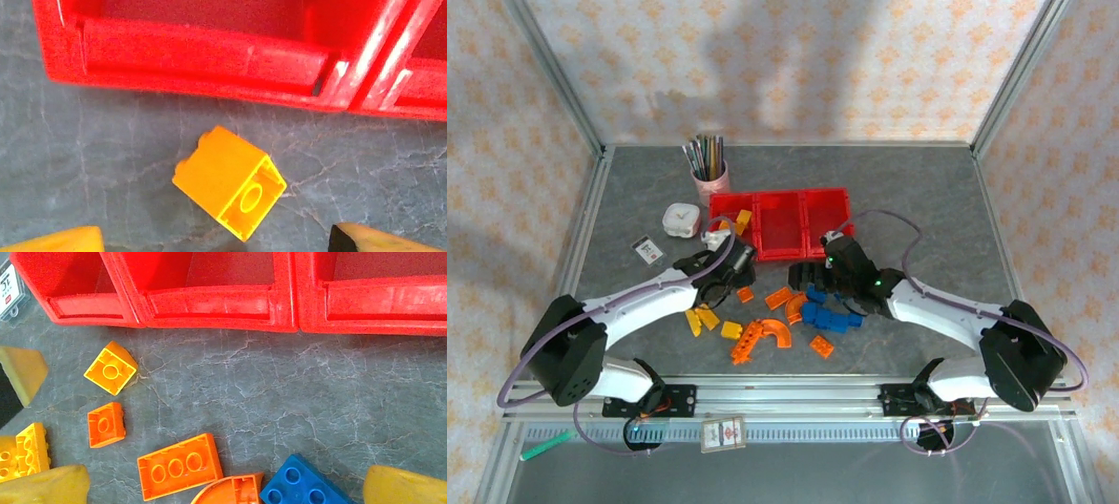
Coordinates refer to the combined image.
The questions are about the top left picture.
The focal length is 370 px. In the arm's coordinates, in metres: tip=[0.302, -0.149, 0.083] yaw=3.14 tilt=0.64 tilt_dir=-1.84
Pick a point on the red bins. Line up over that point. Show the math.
Red bins: pixel (192, 56)
Where the gripper would land: (183, 212)
Error right in the image ≈ 0.000 m
Error up in the image ≈ 0.060 m
Image right, in the arm's axes = (cos(yaw), sin(yaw)) = (cos(3.14), sin(3.14)) = (-1.000, 0.002)
Image up, in the arm's axes = (-sin(yaw), cos(yaw)) = (-0.002, -1.000)
Move = error right * image right + error up * image up = 0.000 * (-1.000, 0.002) + 0.060 * (-0.002, -1.000) = (0.000, -0.060) m
Target = tip + move = (0.302, -0.149) + (0.000, -0.060) = (0.302, -0.209) m
Distance to move = sqrt(0.000^2 + (-0.060)^2) = 0.060 m
Lined up before moving (within 0.02 m)? 0.060 >= 0.02, so no
